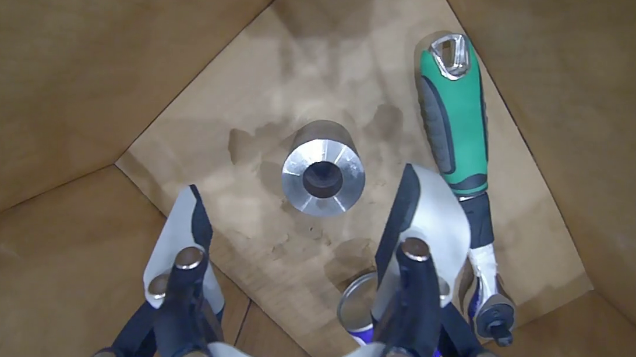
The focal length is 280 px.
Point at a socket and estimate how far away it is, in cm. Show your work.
Position in the image: (322, 175)
Endpoints: (282, 170), (363, 165)
Apparent size = sqrt((363 - 282)^2 + (170 - 165)^2) = 81 px
Actual size ≈ 3.7 cm
Distance from the camera = focal length * actual size / apparent size = 280 * 3.7 / 81 = 12.8 cm
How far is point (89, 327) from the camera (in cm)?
12.6
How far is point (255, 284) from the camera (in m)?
0.213
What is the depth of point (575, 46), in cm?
8.4
